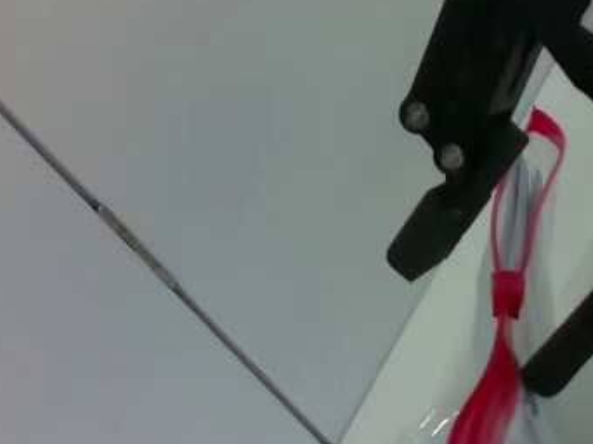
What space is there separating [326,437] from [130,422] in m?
0.106

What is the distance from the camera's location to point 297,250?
441mm

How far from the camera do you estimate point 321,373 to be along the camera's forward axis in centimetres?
45.6

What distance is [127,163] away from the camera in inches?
14.89

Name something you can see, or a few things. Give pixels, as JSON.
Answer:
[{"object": "small red slider", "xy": [510, 293]}]

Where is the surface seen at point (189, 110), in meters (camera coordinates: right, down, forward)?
(-0.040, -0.042, 0.396)

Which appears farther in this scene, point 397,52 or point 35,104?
point 397,52

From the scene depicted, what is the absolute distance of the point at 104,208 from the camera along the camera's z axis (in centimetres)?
37.3

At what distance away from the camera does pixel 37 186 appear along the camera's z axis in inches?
13.95

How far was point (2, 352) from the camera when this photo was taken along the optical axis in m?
0.348

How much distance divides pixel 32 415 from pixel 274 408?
0.113 m

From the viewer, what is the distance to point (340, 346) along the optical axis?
463mm

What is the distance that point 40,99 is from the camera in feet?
1.159

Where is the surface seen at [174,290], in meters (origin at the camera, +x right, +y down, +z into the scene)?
(-0.046, 0.026, 0.398)

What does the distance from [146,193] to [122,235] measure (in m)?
0.018

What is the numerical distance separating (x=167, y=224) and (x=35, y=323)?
0.063m
